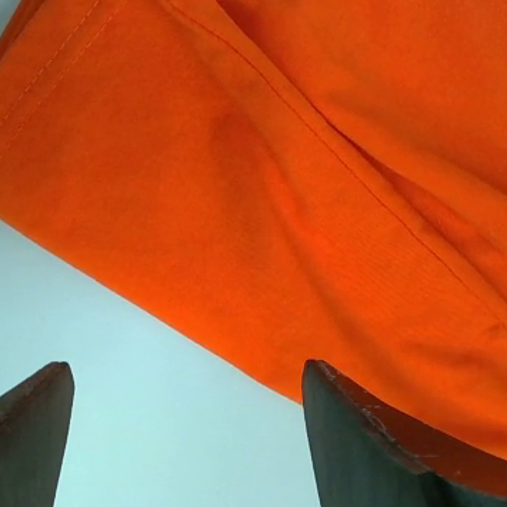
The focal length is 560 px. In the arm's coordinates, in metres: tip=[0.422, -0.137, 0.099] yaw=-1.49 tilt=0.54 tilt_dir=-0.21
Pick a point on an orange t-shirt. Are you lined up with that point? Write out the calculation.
Orange t-shirt: pixel (366, 167)
Where the gripper would land: (147, 276)
Error right in the picture ≈ 0.087 m
Error up in the picture ≈ 0.041 m
Picture right, in the arm's axes = (cos(yaw), sin(yaw)) = (cos(-1.49), sin(-1.49)) = (0.081, -0.997)
Picture up, in the arm's axes = (-sin(yaw), cos(yaw)) = (0.997, 0.081)
Move = error right * picture right + error up * picture up = 0.087 * (0.081, -0.997) + 0.041 * (0.997, 0.081) = (0.048, -0.083) m
Target = tip + move = (0.422, -0.137) + (0.048, -0.083) = (0.470, -0.220) m
Length of the move = sqrt(0.048^2 + (-0.083)^2) = 0.096 m
Lined up (within 0.02 m)? 0.096 >= 0.02, so no
